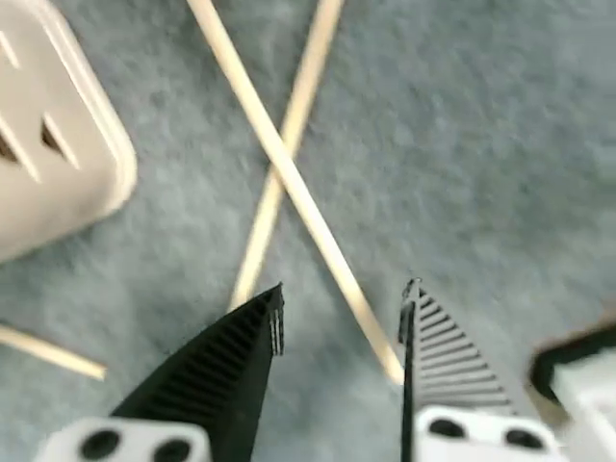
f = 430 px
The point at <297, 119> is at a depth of 5 in.
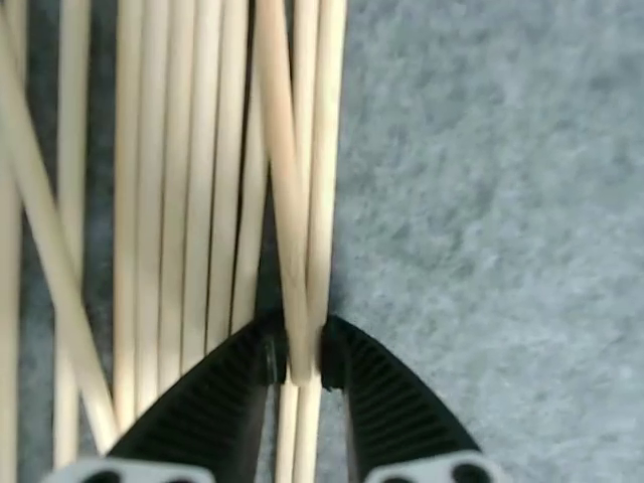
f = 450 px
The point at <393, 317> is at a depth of 6 in.
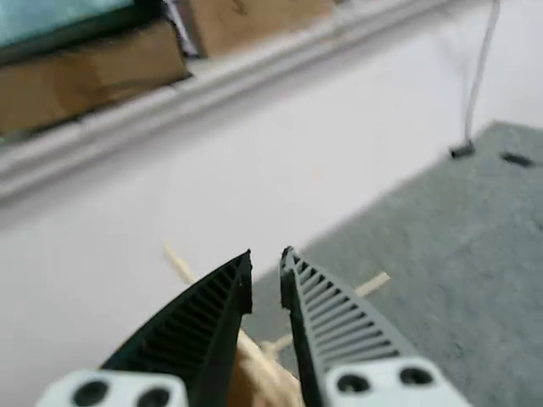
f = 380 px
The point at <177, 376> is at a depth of 3 in.
